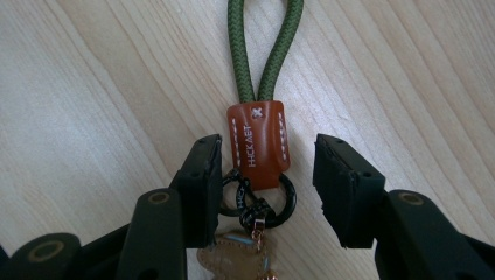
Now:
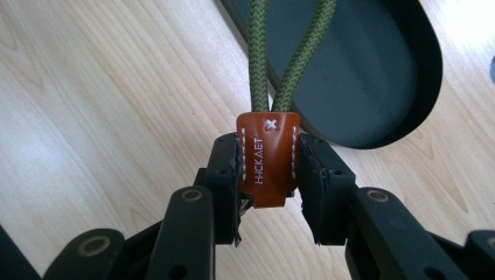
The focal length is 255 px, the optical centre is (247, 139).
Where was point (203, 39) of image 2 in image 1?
out of view
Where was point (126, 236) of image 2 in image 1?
hidden
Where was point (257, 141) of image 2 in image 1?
moved
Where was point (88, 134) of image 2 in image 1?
[127, 34]
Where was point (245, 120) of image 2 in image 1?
moved
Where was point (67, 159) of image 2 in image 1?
[87, 81]
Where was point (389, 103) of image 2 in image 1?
out of view
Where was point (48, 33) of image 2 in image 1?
out of view
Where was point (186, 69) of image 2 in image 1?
out of view
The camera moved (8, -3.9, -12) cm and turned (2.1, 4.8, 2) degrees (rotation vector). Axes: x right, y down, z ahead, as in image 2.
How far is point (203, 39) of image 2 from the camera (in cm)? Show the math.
Same point in image 1: out of view, so can't triangulate
Estimated depth ≈ 24.6 cm
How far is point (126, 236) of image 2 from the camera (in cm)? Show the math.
Same point in image 1: hidden, so can't triangulate
Estimated depth ≈ 24.0 cm
